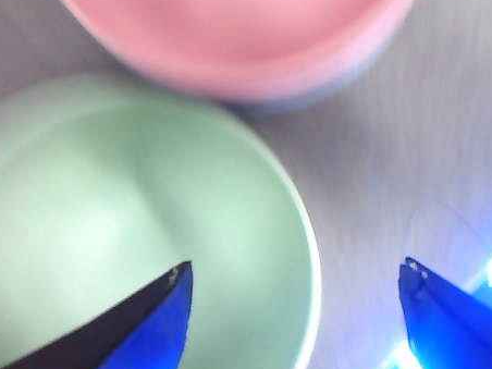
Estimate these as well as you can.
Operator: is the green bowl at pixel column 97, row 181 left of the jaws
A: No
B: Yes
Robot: B
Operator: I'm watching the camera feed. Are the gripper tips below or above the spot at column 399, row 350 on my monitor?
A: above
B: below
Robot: A
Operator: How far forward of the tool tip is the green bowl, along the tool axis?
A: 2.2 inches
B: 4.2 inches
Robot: B
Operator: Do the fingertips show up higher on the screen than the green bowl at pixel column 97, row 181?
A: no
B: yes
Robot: A
